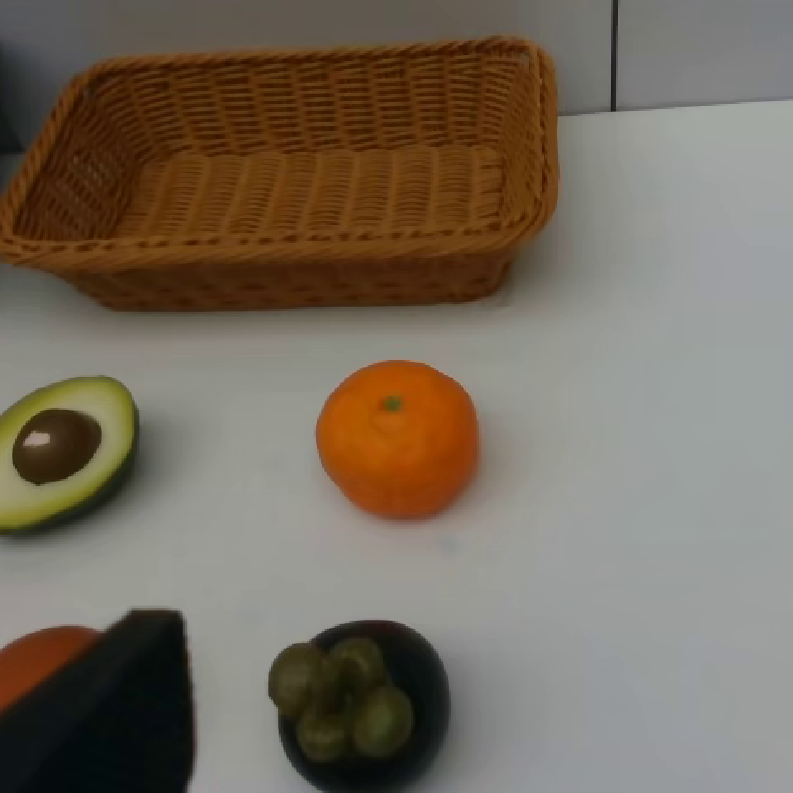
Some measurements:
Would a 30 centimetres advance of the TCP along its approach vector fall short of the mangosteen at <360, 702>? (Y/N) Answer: N
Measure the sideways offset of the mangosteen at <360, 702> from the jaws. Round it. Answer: Left 5 centimetres
